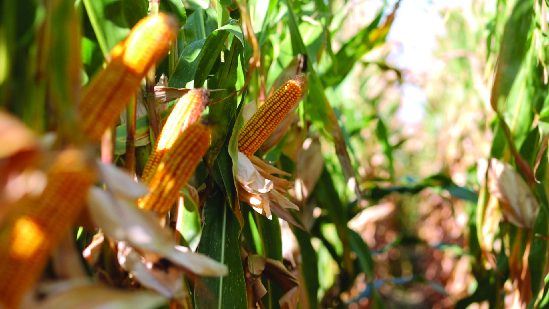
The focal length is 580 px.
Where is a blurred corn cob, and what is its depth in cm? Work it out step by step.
Location: (124, 73)
Edges: (84, 131), (166, 15)
Size in the image = √((166 - 84)² + (131 - 15)²) = 142 px
Actual size ≈ 14.9 cm
Distance from the camera = focal length · actual size / size in the image = 580 · 14.9 / 142 = 60.9 cm
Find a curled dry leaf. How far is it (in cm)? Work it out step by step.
Location: (146, 232)
Edges: (88, 198), (222, 275)
Size in the image = √((222 - 88)² + (275 - 198)²) = 155 px
Actual size ≈ 16.0 cm
Distance from the camera = focal length · actual size / size in the image = 580 · 16.0 / 155 = 59.9 cm
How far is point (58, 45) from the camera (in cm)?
55.9
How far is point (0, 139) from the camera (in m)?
0.518
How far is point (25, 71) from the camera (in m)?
0.580
